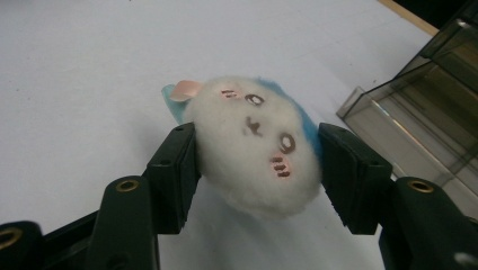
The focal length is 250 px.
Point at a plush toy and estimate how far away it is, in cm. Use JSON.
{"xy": [259, 150], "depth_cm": 8.8}
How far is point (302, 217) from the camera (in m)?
0.137
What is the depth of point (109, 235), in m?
0.052
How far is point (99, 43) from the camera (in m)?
0.184
